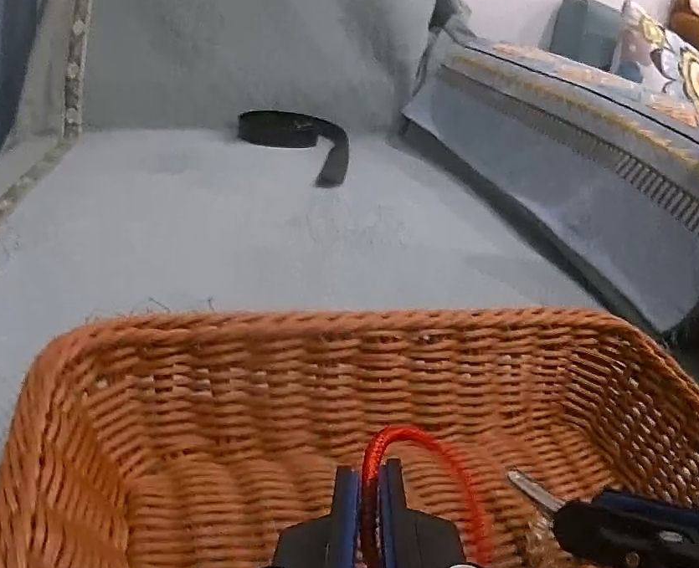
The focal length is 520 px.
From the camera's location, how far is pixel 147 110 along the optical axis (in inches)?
33.17

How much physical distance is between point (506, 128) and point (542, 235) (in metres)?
0.213

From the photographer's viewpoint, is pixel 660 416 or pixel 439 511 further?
pixel 660 416

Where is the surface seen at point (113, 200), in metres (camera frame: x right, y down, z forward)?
(-0.247, -0.094, 0.498)

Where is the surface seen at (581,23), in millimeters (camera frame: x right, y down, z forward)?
(568, -679, 1090)

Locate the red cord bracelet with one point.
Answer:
(459,468)

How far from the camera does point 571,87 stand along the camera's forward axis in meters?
0.619

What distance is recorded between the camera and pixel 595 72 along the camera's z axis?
2.219 feet

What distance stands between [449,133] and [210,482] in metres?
0.761

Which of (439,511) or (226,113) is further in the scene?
(226,113)

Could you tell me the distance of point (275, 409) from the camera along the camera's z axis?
21.1 cm

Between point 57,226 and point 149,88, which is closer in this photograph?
point 57,226

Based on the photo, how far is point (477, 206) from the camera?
2.187 feet

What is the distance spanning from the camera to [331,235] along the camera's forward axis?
1.545ft

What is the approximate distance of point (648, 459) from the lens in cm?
21.5

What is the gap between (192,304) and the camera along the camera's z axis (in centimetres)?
33.2

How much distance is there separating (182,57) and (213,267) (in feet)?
2.083

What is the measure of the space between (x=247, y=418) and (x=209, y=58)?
0.822 metres
